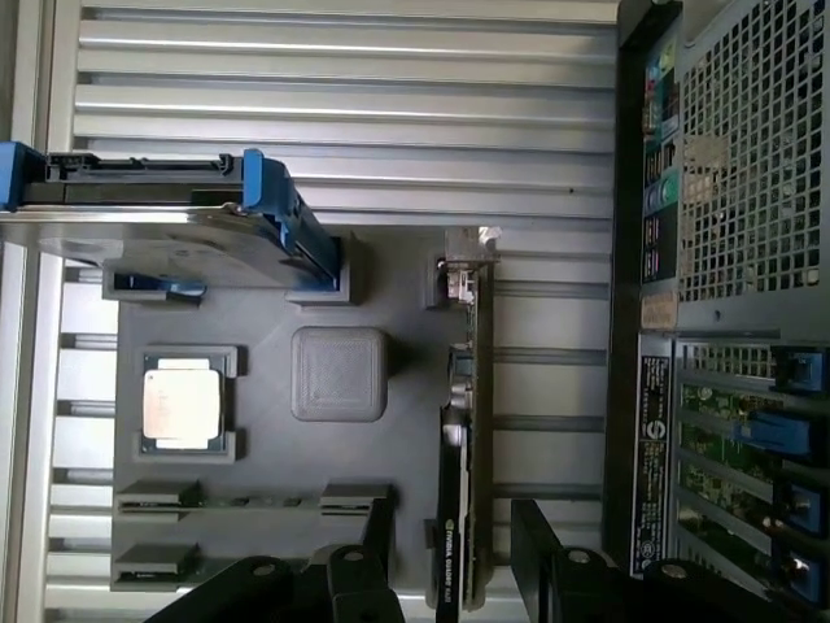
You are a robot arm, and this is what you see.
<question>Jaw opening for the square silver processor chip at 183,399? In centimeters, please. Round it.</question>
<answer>4 centimeters</answer>
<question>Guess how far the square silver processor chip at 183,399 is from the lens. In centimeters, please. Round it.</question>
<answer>27 centimeters</answer>
